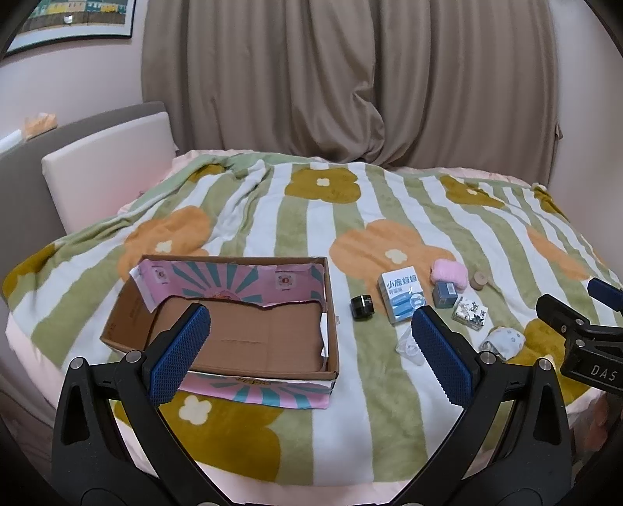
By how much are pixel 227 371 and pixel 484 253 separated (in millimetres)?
555

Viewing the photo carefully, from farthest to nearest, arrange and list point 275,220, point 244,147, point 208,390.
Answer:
point 244,147, point 275,220, point 208,390

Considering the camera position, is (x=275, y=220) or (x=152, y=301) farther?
(x=275, y=220)

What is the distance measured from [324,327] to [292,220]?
1.216 feet

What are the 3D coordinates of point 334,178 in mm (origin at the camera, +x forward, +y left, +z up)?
(814, -78, 205)

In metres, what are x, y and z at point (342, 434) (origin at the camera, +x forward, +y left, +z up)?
(0.211, -0.036, -0.234)

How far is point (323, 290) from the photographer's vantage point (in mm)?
365

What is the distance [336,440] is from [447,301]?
29.7 cm

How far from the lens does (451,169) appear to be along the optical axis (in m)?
0.951

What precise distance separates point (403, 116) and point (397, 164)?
251 millimetres

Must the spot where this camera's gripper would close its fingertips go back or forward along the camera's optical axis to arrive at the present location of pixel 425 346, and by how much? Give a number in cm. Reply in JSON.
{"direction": "back", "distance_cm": 4.1}

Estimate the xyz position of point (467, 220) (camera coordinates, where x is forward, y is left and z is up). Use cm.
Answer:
(55.6, -42.5, 4.8)

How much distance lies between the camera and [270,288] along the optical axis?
354 mm

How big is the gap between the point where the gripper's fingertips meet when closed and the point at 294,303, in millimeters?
268

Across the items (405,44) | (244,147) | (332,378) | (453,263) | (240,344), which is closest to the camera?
(332,378)

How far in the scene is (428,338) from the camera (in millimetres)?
87

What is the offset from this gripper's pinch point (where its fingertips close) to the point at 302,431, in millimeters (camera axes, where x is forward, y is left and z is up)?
(86, 11, -197)

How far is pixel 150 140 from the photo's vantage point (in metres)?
0.777

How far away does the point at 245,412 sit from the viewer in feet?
0.778

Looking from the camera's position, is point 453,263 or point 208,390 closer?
point 208,390

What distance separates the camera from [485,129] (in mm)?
869

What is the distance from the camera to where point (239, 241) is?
0.540 m

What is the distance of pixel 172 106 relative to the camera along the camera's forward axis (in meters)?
0.944

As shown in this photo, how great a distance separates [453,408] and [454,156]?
3.736ft

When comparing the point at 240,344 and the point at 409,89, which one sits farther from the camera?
the point at 409,89

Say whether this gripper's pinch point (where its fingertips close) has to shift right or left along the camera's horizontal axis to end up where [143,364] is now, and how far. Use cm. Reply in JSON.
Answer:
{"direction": "left", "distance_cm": 5.7}
